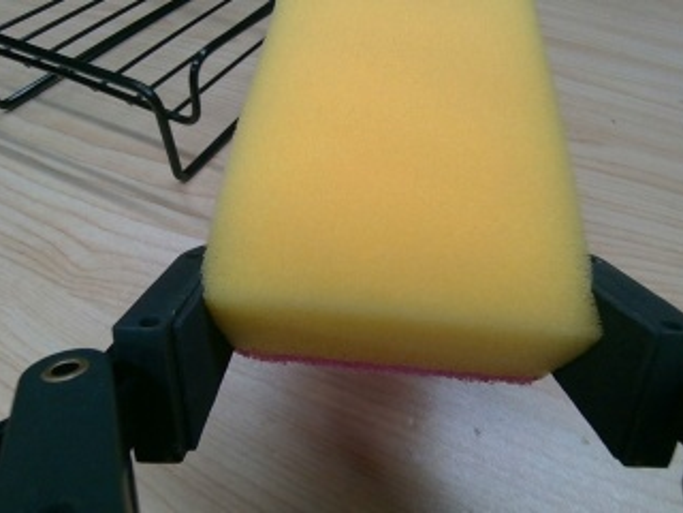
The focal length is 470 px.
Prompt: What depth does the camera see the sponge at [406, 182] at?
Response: 0.080m

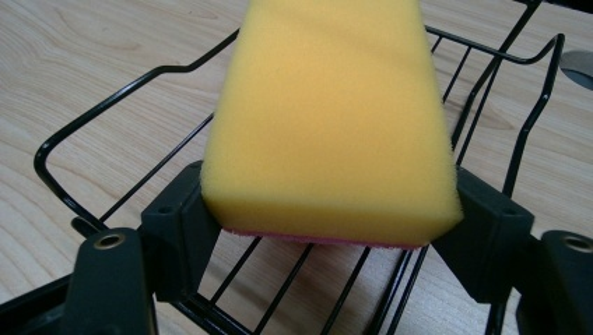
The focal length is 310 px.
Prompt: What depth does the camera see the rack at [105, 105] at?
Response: 0.110m

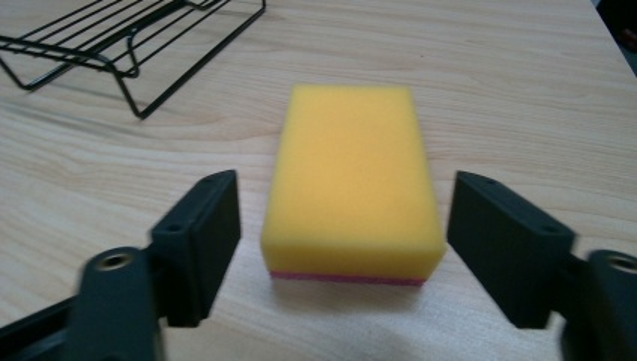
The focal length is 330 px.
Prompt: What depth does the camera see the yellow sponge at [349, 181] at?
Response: 0.143m

